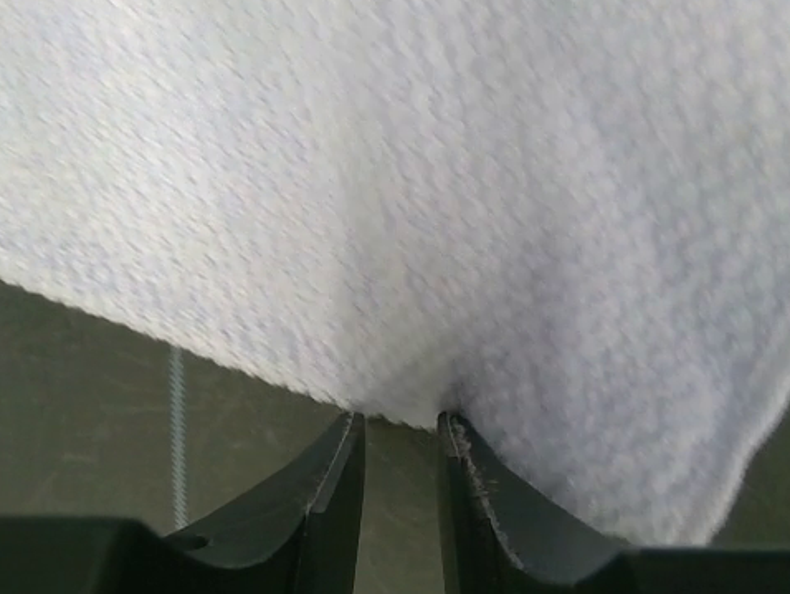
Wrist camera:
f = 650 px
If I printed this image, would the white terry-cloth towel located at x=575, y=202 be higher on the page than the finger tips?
Yes.
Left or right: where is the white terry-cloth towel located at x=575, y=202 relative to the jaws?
Should be right.
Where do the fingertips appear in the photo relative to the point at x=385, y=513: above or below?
In the photo, the fingertips are above the point at x=385, y=513.
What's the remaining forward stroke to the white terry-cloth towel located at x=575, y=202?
The white terry-cloth towel located at x=575, y=202 is 1.6 centimeters ahead.
